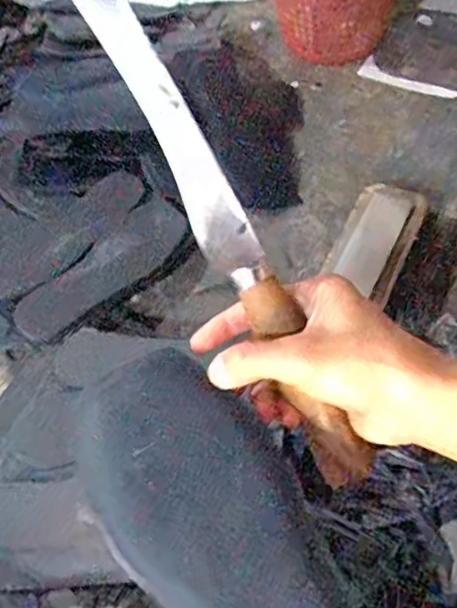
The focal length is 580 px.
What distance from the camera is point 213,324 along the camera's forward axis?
0.347m

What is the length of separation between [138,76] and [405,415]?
0.730 ft

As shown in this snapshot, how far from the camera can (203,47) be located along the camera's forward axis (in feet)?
2.998

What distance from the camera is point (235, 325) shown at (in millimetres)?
345

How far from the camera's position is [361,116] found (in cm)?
87.7

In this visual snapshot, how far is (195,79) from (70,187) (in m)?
0.258

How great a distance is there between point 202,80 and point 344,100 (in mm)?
227

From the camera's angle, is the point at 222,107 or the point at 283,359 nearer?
the point at 283,359

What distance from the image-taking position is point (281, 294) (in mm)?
327

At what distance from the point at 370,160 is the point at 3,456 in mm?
612

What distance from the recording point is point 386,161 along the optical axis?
813 mm

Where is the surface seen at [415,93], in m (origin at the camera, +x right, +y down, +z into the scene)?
(0.293, -0.330, 0.898)

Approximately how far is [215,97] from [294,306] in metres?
0.630

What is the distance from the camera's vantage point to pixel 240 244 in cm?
32.1

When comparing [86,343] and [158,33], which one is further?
[158,33]

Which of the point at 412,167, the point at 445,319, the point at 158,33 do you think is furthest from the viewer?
the point at 158,33

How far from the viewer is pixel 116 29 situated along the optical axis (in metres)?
0.292

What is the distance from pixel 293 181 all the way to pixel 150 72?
21.92 inches

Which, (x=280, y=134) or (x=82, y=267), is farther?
(x=280, y=134)

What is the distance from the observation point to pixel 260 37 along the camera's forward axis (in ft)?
3.557

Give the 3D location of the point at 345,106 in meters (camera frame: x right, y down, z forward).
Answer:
(0.184, -0.312, 0.902)

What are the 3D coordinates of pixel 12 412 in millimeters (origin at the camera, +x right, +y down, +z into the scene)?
(-249, 125, 670)

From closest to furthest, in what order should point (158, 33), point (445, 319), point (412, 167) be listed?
1. point (445, 319)
2. point (412, 167)
3. point (158, 33)
